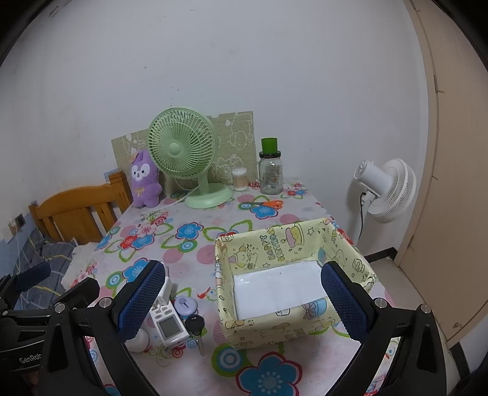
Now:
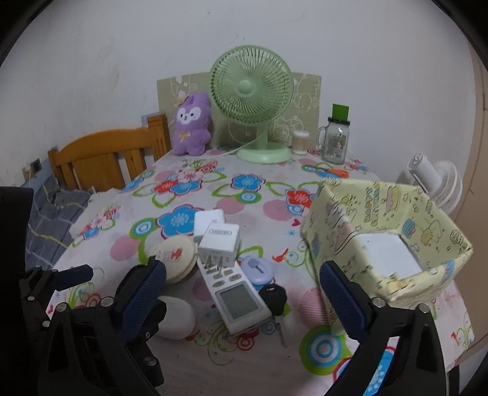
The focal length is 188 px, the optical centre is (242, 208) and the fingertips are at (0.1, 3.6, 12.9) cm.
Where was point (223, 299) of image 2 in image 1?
[160, 326]
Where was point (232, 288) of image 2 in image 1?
[166, 319]
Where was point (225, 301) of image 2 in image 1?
[162, 327]
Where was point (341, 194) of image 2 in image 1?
[236, 245]
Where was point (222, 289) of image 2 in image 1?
[160, 319]
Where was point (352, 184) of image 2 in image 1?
[244, 236]
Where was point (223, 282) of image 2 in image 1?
[161, 315]
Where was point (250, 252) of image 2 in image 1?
[182, 293]
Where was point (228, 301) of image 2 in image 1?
[164, 327]
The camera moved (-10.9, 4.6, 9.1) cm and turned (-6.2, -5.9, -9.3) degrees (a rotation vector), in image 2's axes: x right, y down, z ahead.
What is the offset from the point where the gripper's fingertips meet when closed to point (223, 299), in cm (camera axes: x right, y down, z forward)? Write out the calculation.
Same point in image 1: (160, 326)
Lens distortion: too large to triangulate
Depth ≈ 17.0 cm
Right of the camera ≈ -1.9 cm
Down from the camera ≈ 9.0 cm
From the fingertips = (right, down, depth) − fingertips = (-1.9, 9.0, 17.0) − (0.1, 3.6, 12.9) = (-2.0, 5.4, 4.1) cm
If I closed now, would that point be between the fingertips? no
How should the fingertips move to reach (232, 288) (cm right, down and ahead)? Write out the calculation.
Same point in image 1: (166, 319)
Lens distortion: too large to triangulate
Depth ≈ 18.1 cm
Right of the camera ≈ -1.0 cm
Down from the camera ≈ 8.2 cm
From the fingertips = (right, down, depth) − fingertips = (-1.0, 8.2, 18.1) − (0.1, 3.6, 12.9) = (-1.1, 4.6, 5.2) cm
If I closed now, would that point be between the fingertips? no
